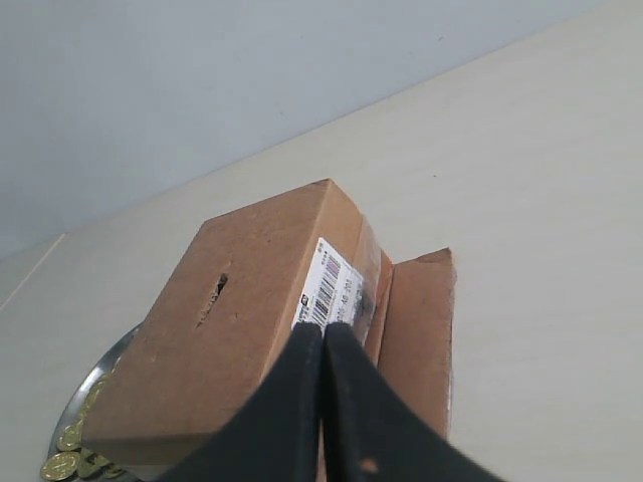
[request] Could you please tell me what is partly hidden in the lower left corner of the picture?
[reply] A round metallic dish with gold-coloured pieces
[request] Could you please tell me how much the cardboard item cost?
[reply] Sorry, the photo can't tell me its price.
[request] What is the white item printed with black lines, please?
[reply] A barcode label
[request] How far back from the lens is the plate near [85, 386]? Answer in a sentence.
[reply] In this image, the depth of the plate near [85, 386] is roughly 51 cm.
